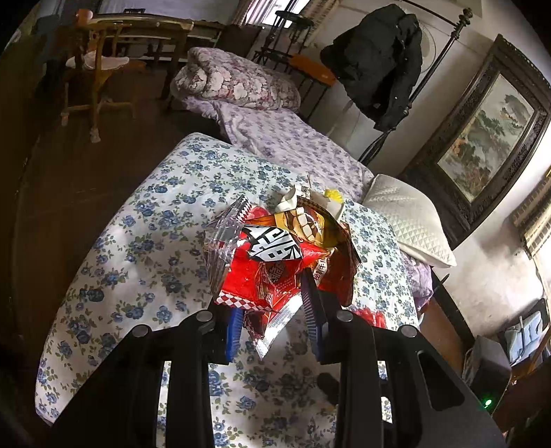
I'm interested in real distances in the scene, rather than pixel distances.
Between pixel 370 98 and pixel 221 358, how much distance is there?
1.28 metres

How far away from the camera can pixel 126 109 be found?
1047 millimetres

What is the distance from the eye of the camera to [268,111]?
127.1 centimetres

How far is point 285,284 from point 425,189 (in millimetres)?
1323

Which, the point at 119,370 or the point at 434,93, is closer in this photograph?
the point at 119,370

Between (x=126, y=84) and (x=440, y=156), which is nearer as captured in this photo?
(x=440, y=156)

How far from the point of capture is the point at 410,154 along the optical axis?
3.780 ft

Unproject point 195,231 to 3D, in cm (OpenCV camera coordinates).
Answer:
(-9.1, 0.8, 23.3)

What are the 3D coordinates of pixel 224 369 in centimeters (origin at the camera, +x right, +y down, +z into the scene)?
(-4.4, 12.7, 15.2)

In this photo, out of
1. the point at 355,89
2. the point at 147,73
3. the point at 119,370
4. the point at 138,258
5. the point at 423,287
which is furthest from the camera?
the point at 147,73

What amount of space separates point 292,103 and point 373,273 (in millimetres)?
1383

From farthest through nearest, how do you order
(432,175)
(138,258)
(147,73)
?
(147,73)
(432,175)
(138,258)

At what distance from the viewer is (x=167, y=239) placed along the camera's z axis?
0.21 metres

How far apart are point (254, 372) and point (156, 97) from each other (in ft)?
6.73

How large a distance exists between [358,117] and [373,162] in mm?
362

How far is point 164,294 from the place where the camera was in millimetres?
173

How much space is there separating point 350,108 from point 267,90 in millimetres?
629

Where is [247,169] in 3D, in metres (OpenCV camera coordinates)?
(-0.048, -0.092, 0.356)

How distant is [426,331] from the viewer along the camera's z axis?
3.380 feet

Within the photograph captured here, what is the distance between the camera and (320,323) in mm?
75

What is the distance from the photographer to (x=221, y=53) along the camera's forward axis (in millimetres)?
1020

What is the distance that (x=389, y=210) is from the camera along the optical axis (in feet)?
2.22

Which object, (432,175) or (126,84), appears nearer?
(432,175)
